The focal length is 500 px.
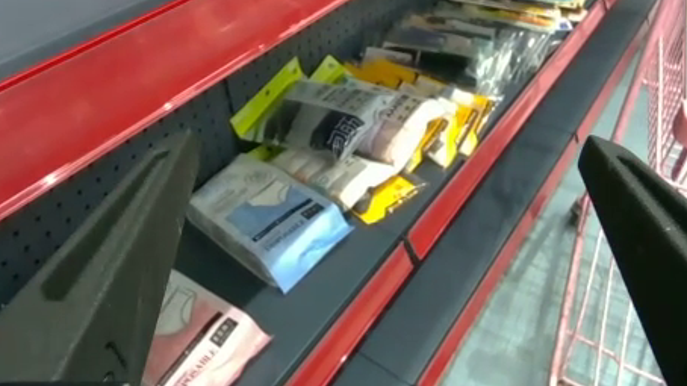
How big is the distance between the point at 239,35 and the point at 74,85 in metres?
0.08

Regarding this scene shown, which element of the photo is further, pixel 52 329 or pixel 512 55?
pixel 512 55

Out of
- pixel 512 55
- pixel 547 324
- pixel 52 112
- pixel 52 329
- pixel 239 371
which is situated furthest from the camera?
pixel 547 324

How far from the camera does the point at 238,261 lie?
24.57 inches

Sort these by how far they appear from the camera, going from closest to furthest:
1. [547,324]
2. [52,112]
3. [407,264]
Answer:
[52,112] < [407,264] < [547,324]

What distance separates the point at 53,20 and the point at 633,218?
0.21 m

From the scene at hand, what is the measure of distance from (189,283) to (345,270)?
0.595 ft

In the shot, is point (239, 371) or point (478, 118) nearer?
point (239, 371)

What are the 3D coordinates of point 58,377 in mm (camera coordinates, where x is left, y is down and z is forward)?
(39, 25, 70)

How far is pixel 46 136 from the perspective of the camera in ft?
0.63

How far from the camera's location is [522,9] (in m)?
0.99

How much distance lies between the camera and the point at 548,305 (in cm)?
111.9

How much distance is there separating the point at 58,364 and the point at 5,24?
181 mm

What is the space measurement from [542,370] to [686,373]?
3.472 ft

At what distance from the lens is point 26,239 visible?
56.4 centimetres

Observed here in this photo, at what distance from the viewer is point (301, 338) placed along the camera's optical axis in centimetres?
56.0

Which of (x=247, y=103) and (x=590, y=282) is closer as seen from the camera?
(x=247, y=103)

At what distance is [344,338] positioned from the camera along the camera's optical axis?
0.58 metres

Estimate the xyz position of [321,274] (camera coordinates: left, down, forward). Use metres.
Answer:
(0.025, 0.099, 0.613)

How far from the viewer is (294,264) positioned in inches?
23.41

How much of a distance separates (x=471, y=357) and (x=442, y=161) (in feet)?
1.72

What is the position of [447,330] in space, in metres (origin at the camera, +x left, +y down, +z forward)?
(-0.202, 0.265, 0.967)

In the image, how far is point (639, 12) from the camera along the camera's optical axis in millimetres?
1652
